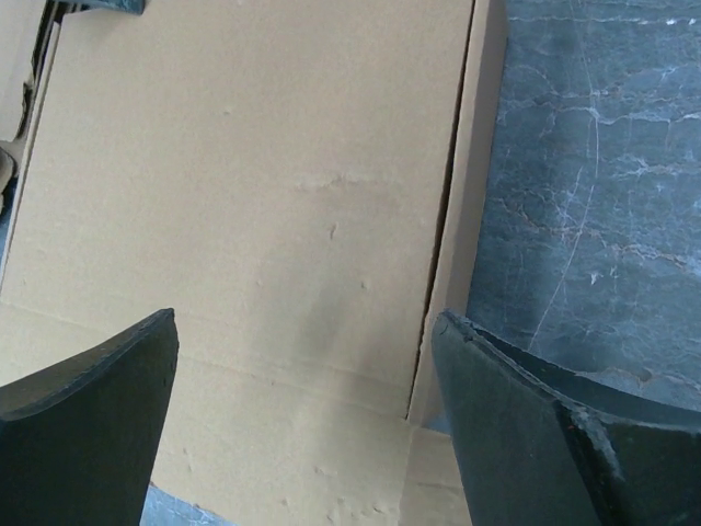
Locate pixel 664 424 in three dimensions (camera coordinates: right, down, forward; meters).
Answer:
(0.039, 0.020, 0.062)

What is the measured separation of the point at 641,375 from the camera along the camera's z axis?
202mm

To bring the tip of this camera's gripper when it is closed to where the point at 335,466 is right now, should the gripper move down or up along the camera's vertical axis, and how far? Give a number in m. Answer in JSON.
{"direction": "down", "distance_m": 0.058}

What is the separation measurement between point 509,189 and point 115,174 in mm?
198

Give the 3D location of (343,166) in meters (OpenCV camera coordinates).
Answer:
(-0.003, -0.039, 0.191)

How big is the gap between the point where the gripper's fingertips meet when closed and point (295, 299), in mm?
43

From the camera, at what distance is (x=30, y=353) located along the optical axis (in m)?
0.246

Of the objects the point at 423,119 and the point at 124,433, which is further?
the point at 423,119

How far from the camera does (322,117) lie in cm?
19.7

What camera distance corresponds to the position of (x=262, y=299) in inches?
7.74

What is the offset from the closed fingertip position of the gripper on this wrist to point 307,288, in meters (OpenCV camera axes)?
(-0.003, -0.007, 0.041)

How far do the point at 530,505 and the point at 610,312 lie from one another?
0.145m

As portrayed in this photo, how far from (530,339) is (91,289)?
0.216m

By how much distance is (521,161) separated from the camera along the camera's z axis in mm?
227

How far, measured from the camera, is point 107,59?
0.254 meters

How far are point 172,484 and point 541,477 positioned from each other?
0.557ft

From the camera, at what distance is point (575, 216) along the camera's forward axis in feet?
0.710

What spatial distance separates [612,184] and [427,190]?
0.092 metres

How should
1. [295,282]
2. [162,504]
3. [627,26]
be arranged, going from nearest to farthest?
[295,282] → [627,26] → [162,504]

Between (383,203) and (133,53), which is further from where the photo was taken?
(133,53)

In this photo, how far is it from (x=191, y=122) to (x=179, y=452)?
15.3 cm

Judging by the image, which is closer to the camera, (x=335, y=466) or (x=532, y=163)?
(x=335, y=466)

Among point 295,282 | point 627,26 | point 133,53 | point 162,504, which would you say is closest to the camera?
point 295,282

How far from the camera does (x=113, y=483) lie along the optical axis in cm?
9.5

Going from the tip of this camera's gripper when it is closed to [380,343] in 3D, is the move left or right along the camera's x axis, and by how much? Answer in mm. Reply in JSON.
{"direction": "right", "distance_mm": 26}

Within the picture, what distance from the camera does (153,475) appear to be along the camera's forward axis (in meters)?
0.206

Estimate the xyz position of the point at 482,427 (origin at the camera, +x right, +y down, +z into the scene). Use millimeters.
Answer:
(29, 37, 109)
